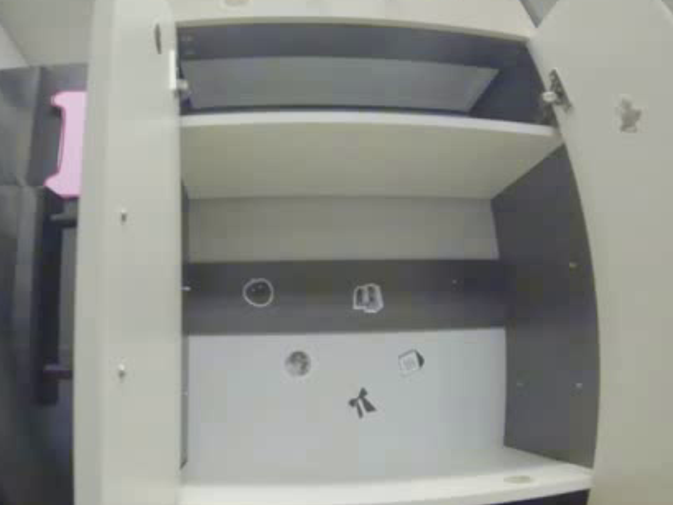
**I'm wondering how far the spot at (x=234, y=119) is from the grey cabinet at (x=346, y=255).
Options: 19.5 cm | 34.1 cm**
34.1 cm

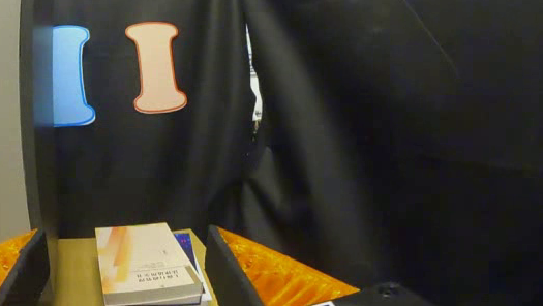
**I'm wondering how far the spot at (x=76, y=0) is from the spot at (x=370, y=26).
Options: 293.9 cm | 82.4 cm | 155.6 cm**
82.4 cm

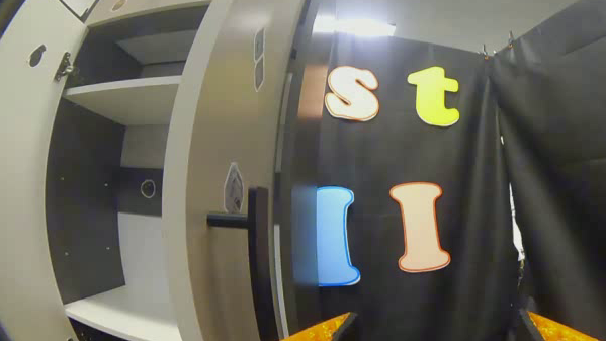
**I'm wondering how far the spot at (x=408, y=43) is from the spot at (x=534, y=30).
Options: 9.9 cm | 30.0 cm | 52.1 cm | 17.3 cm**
52.1 cm

